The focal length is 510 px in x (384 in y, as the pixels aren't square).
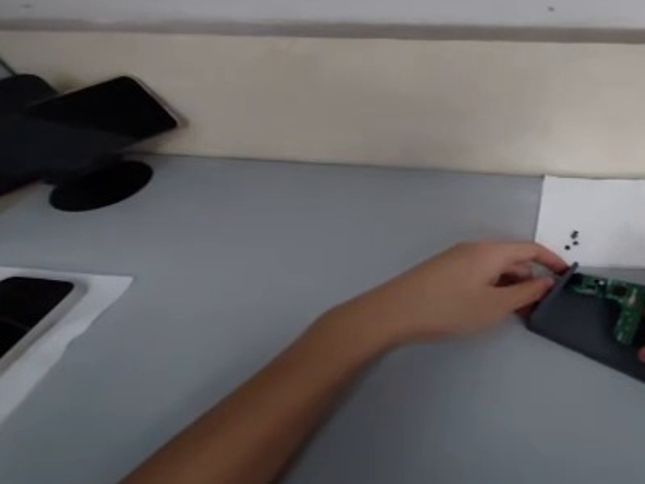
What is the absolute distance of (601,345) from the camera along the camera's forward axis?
0.319m

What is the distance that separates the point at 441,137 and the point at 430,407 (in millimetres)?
284

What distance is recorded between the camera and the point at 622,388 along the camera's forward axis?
0.983 feet

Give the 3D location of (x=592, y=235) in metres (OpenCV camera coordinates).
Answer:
(0.215, -0.001, 0.378)

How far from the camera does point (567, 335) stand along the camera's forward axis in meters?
0.334

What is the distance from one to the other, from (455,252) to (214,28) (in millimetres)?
310

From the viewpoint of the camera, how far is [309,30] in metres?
0.383

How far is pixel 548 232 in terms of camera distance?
391 mm

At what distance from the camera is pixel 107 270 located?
0.511 metres

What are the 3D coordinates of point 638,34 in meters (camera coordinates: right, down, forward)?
(0.212, -0.188, 0.283)

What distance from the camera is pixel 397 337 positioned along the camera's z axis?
298 millimetres

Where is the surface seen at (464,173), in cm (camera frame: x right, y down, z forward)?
(13.4, -8.5, 47.5)

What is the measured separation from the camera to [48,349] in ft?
1.518

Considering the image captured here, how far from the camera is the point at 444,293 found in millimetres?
304

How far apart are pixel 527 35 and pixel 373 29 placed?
11.8 centimetres
